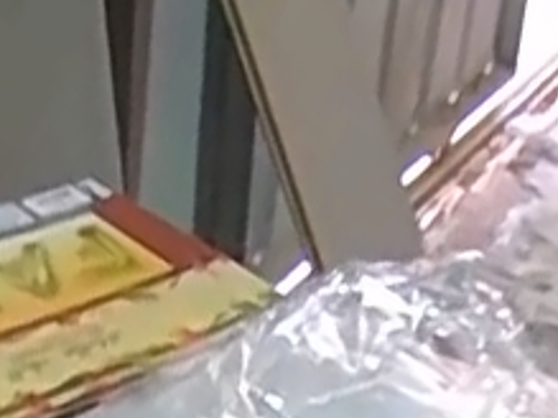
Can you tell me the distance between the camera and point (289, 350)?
557 mm

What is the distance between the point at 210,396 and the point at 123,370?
0.10 meters

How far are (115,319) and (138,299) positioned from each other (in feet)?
0.08

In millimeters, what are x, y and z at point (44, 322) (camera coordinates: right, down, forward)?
(-109, 53, 676)

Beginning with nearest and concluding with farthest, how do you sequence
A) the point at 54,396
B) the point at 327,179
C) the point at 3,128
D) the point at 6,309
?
the point at 54,396
the point at 6,309
the point at 3,128
the point at 327,179

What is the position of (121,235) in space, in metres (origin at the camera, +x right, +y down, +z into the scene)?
(-0.081, 0.014, 0.746)

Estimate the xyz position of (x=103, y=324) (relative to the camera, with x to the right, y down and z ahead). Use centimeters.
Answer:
(-8.1, 5.4, 67.3)

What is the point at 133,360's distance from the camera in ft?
2.15

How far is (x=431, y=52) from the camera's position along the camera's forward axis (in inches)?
109.14

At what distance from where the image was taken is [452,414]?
2.007 ft

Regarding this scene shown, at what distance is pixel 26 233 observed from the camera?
0.74 meters

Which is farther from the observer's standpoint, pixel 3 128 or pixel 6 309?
pixel 3 128

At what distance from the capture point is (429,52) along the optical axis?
109.26 inches

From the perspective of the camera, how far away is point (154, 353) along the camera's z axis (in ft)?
2.17

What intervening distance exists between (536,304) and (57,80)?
1541 mm

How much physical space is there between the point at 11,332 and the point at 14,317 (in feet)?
0.06

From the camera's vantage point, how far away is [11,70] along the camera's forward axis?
1.19 m

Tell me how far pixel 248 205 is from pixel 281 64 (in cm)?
56.2

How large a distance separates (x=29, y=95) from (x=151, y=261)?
19.66 inches

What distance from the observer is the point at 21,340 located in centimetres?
65.7

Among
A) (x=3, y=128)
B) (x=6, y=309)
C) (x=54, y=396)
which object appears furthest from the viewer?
(x=3, y=128)

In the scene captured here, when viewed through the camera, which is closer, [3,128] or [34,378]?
[34,378]
